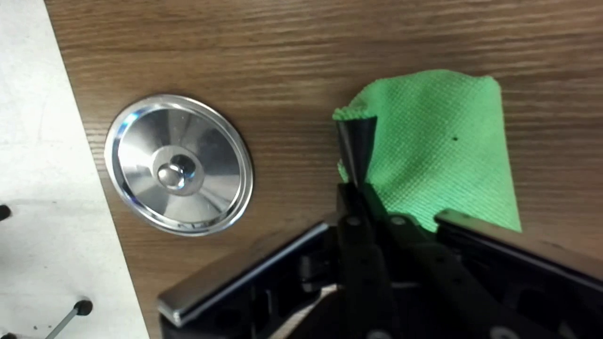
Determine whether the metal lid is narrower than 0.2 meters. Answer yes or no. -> yes
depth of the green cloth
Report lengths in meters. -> 0.167
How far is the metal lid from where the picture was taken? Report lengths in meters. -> 0.231
